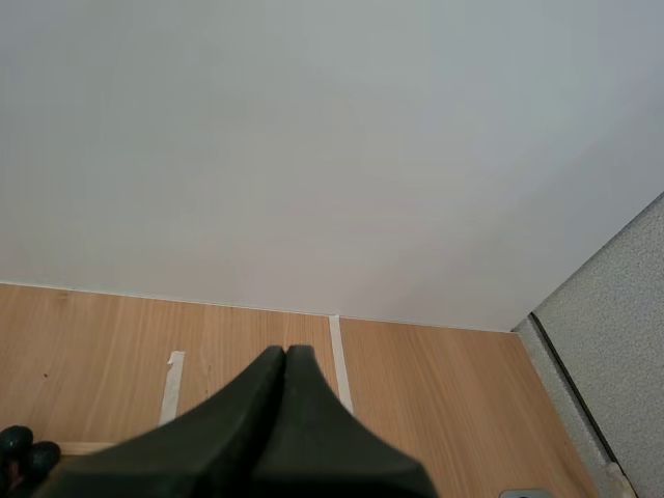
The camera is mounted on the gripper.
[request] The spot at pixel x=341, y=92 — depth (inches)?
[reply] About 10.8 inches
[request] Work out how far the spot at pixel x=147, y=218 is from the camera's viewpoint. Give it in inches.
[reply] About 13.3 inches
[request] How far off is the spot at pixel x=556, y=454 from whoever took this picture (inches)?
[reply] About 17.2 inches
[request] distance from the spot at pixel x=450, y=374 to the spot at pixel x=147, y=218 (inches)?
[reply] About 14.4 inches
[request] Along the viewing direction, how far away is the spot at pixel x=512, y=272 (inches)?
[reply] About 17.8 inches
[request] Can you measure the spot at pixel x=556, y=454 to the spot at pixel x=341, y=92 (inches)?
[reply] About 17.3 inches
